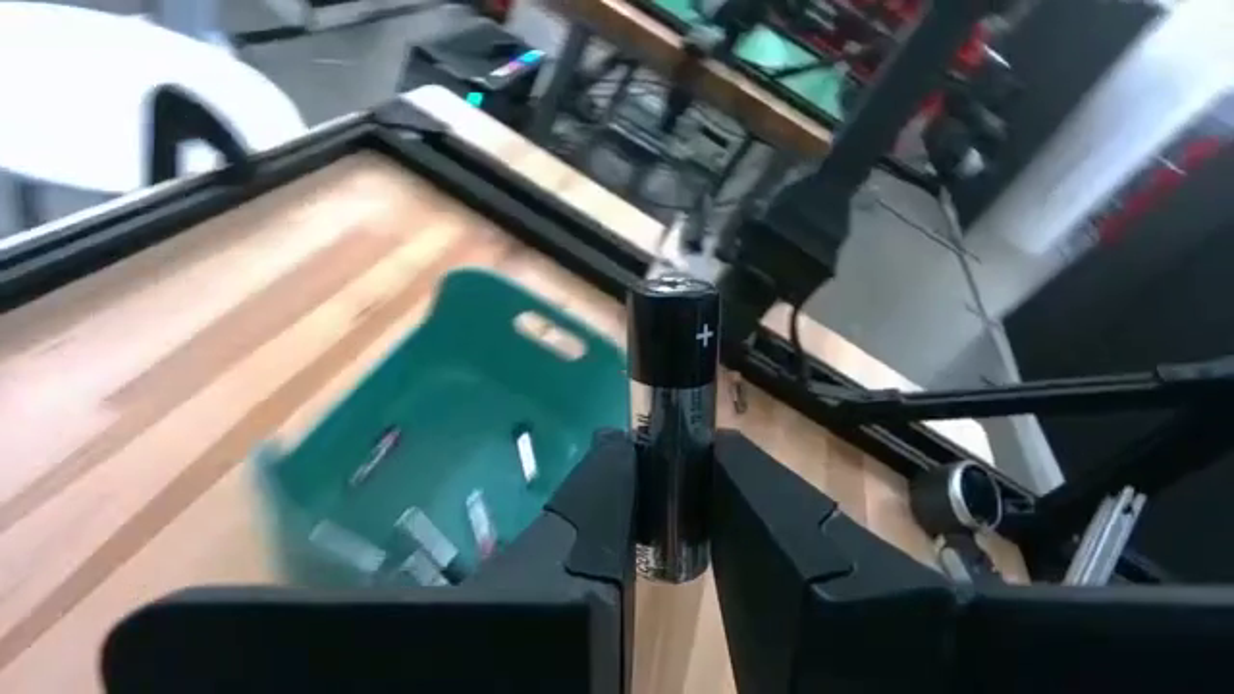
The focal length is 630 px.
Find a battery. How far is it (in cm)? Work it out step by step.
Pixel: (675, 299)
Opposite edges: (631, 427), (714, 427)
Apparent size = 714 - 631 = 83 px
Physical size ≈ 1.3 cm
Distance from the camera = focal length * physical size / apparent size = 630 * 1.3 / 83 = 9.9 cm
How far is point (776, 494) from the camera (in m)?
0.08
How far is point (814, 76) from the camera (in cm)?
163.2
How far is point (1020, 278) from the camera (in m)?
3.75
